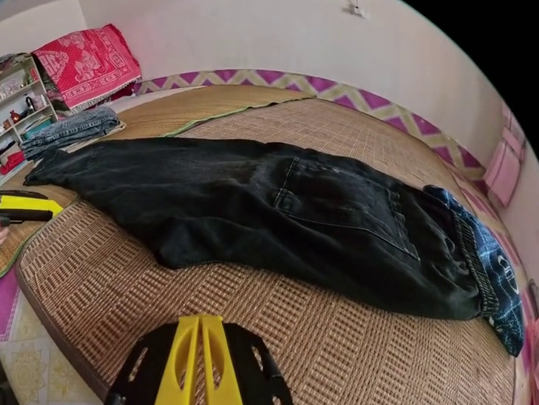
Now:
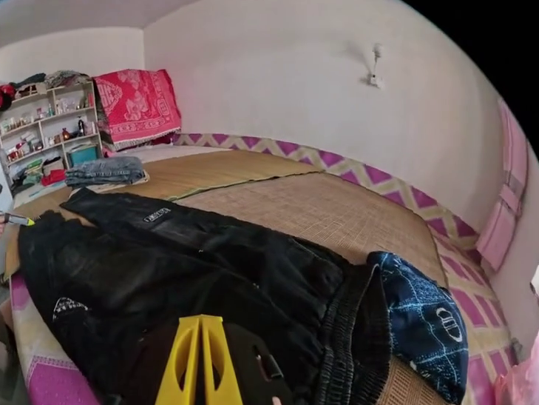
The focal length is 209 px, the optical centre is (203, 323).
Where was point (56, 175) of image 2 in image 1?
[14, 159]
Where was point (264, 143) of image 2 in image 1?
[242, 74]
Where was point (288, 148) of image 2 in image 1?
[271, 76]
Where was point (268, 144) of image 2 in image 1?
[247, 75]
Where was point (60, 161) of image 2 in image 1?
[16, 144]
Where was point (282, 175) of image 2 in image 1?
[280, 101]
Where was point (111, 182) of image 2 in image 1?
[80, 139]
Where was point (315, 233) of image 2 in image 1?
hidden
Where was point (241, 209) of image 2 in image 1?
[260, 139]
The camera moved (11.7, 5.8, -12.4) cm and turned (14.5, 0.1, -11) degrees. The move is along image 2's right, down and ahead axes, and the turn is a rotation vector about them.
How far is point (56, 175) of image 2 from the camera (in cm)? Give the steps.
In image 1: (14, 159)
Lens distortion: too large to triangulate
Estimated depth ~ 163.9 cm
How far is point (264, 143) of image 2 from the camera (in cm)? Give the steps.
In image 1: (242, 74)
Lens distortion: too large to triangulate
Estimated depth ~ 193.5 cm
